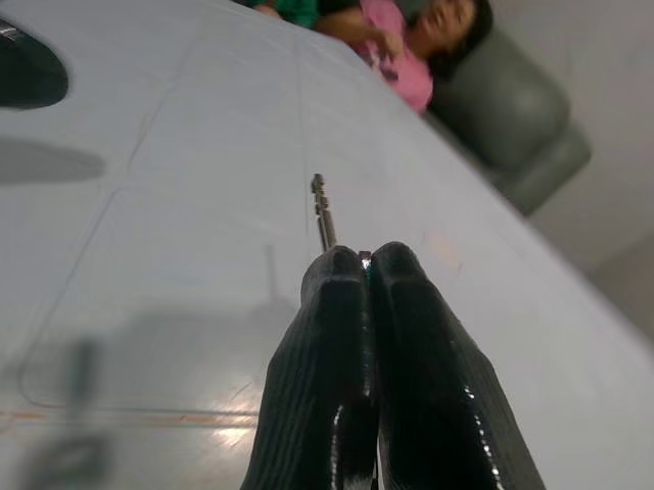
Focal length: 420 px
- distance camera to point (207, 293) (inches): 6.9
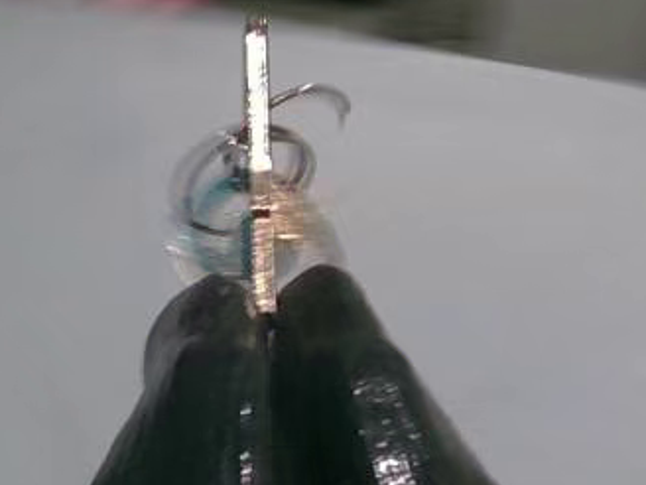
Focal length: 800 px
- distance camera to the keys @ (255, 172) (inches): 4.7
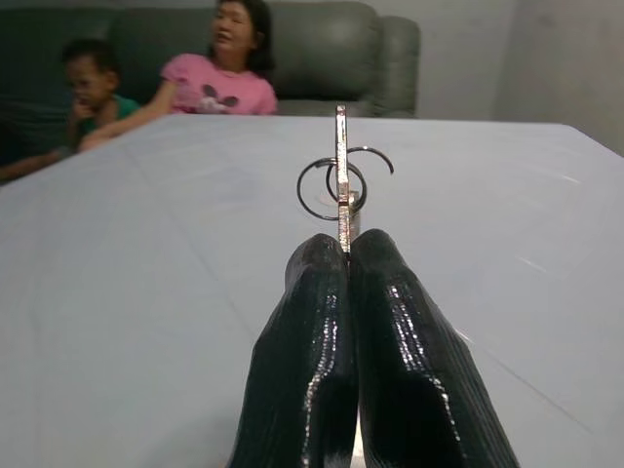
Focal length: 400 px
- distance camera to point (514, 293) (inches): 9.9
